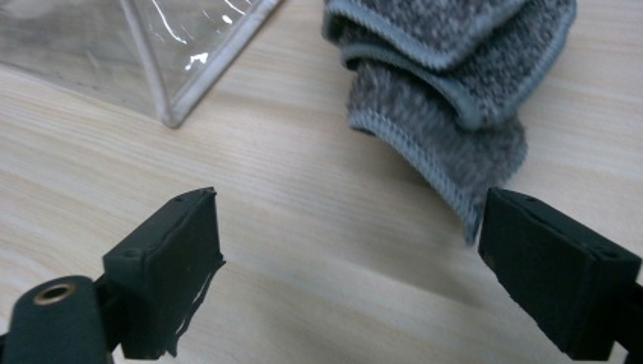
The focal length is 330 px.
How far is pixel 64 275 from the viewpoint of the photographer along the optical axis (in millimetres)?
132

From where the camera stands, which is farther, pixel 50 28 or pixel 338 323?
pixel 50 28

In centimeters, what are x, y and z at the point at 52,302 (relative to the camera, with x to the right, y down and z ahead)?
(-4.5, 2.0, 5.4)

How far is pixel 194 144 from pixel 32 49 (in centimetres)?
17.1

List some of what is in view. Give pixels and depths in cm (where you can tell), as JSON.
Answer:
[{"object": "clear bag", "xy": [173, 69]}, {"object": "folded grey cloth", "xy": [448, 91], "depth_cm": 9.1}]

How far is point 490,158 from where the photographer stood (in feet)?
0.334

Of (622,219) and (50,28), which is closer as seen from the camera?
(622,219)

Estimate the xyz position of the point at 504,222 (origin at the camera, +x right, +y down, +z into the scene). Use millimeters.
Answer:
(46, 10, 82)

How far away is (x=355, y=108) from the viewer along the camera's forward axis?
10.1cm

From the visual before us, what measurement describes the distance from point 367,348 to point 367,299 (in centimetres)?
1.5

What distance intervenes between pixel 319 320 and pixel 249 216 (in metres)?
0.050

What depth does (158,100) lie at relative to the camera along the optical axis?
0.164 m

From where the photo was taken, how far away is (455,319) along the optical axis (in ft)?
0.347

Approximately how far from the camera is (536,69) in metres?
0.101

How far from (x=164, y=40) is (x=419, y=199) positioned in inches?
7.48

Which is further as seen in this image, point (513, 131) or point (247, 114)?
point (247, 114)

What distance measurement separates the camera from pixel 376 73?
99 millimetres

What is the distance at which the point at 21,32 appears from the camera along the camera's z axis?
9.52 inches
